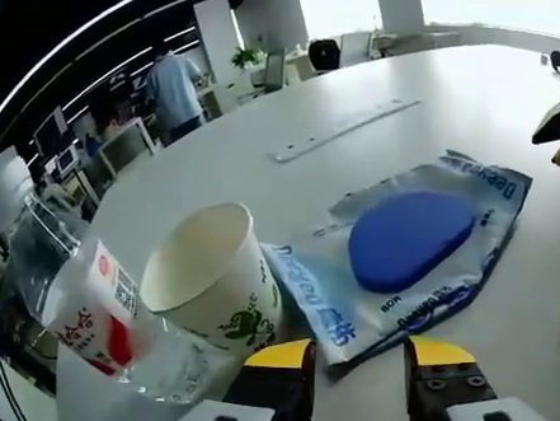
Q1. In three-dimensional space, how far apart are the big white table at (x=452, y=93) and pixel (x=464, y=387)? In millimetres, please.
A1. 549 millimetres

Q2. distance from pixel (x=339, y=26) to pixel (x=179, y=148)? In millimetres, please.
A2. 3520 millimetres

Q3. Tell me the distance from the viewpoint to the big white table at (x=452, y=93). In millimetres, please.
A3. 423 millimetres

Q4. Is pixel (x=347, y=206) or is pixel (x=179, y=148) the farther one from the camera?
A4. Pixel (x=179, y=148)

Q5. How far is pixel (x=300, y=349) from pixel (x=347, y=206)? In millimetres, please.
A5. 149 millimetres

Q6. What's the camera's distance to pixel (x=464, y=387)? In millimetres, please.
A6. 57 millimetres

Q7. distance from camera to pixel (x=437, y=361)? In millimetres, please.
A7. 76 millimetres

